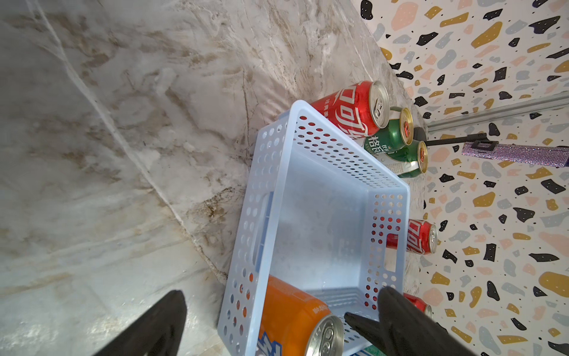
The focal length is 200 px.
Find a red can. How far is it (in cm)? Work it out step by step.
Pixel: (356, 108)
Edge pixels: (344, 88), (366, 136)
Size in the image = sqrt((366 - 344)^2 + (136 - 88)^2) = 53 px
Real size ≈ 6.2 cm
Depth = focal length * real size / size in the image = 200 * 6.2 / 53 = 23.4 cm
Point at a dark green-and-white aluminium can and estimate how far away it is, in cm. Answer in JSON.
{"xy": [406, 162], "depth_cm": 34.1}
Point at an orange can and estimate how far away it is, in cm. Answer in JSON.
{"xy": [301, 328], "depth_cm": 16.4}
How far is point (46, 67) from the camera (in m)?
0.15
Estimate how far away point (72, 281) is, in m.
0.15
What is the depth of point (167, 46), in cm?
19.6
